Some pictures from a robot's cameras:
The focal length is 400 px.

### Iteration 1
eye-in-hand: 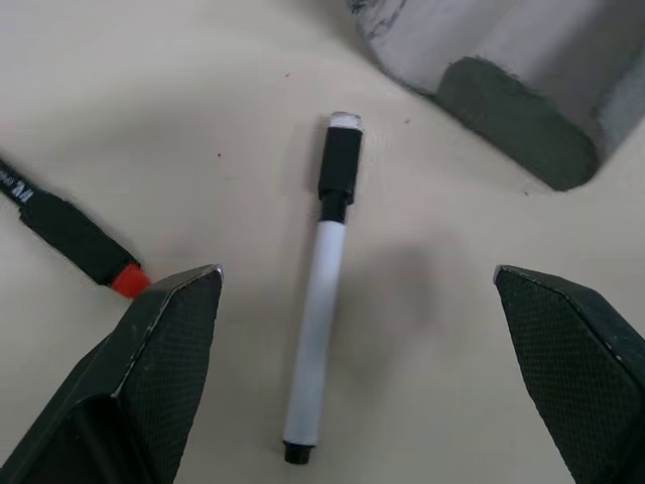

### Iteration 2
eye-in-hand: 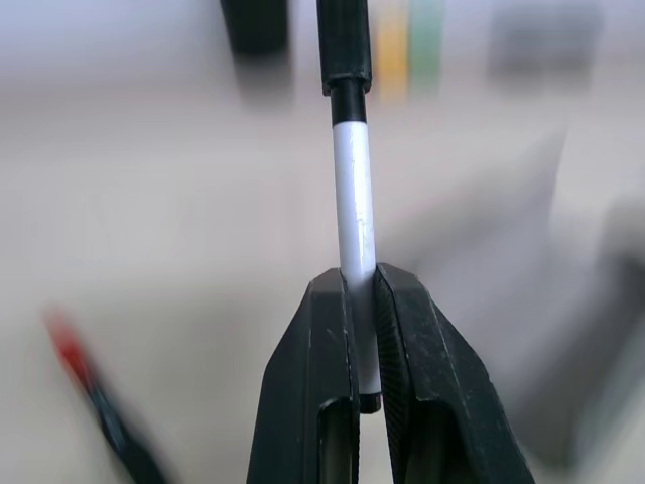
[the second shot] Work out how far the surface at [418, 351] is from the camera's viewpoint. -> 0.065 metres
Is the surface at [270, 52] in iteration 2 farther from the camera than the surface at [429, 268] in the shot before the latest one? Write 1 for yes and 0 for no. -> 1
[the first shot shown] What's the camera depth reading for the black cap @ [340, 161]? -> 0.131 metres
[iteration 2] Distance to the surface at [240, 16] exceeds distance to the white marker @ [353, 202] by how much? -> 0.302 metres
